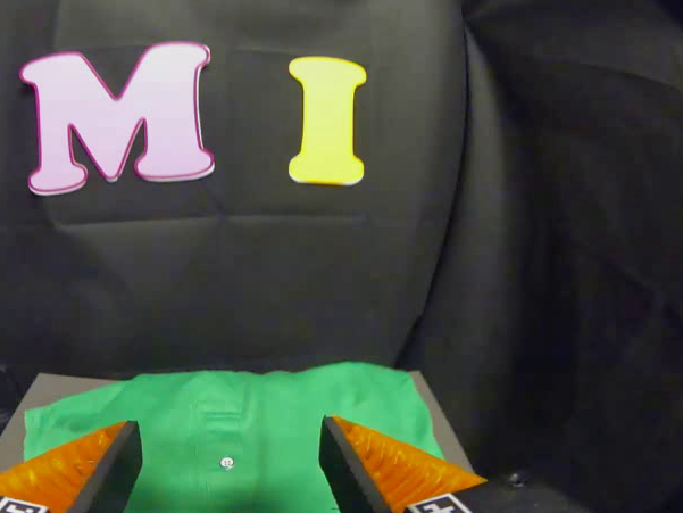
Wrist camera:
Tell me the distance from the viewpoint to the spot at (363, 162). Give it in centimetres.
73 centimeters

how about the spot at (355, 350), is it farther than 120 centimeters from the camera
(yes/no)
no

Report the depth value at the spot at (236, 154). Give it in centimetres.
63 centimeters

